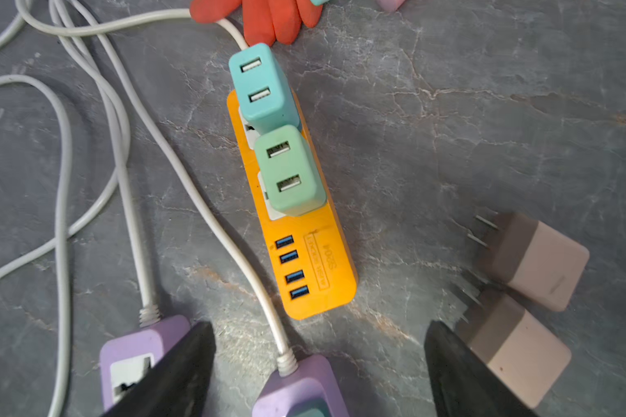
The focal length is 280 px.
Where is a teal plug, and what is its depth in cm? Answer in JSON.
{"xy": [288, 167], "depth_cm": 14.3}
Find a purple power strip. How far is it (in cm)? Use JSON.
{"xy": [310, 383], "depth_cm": 16.7}
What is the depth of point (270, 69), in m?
0.153
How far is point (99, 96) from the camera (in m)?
0.266
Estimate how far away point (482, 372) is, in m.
0.067
